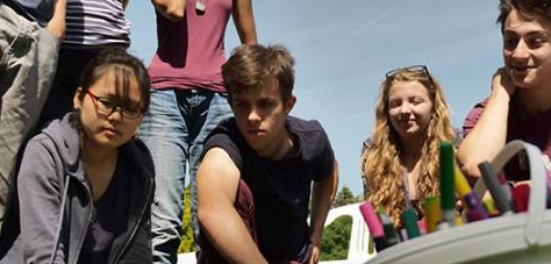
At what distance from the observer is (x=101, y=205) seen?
3546 mm

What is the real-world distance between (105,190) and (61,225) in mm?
382

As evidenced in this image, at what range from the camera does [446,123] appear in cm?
456

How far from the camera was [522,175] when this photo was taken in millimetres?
3455

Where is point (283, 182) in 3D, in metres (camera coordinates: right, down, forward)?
(0.04, 0.22, 3.80)

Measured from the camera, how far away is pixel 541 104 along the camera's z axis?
11.0ft

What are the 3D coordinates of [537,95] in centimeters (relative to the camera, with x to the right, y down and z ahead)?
(104, -14, 333)

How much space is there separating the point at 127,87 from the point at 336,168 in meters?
1.21

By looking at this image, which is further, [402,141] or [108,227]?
[402,141]

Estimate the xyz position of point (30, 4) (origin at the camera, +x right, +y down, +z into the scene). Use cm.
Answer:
(-94, -49, 338)

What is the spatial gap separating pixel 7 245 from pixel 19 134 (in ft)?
1.39

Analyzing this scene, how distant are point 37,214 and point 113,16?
1194 mm

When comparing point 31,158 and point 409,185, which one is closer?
point 31,158

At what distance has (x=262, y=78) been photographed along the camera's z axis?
3.61 metres

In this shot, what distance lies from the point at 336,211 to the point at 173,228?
12.3 ft

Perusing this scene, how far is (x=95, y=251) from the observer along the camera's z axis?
3477 mm

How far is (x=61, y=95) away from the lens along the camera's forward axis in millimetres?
3854

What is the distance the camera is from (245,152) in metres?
3.72

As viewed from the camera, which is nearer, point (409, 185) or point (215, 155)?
point (215, 155)

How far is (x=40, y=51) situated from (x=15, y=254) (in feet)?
2.51

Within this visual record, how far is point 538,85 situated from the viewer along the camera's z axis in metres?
3.27
